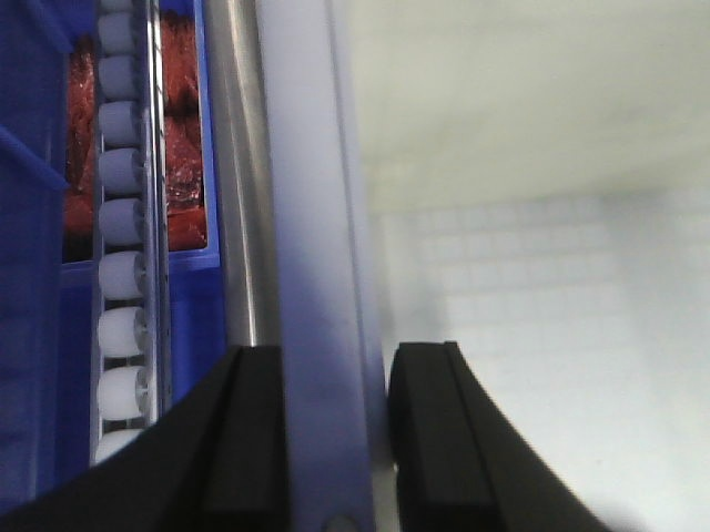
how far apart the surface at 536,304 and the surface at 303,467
around 26.8 cm
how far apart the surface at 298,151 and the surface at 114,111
around 30.5 cm
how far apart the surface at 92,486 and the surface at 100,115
around 34.4 cm
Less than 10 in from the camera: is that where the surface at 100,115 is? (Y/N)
N
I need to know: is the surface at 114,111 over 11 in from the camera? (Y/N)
Y
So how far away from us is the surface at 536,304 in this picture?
around 32.5 cm
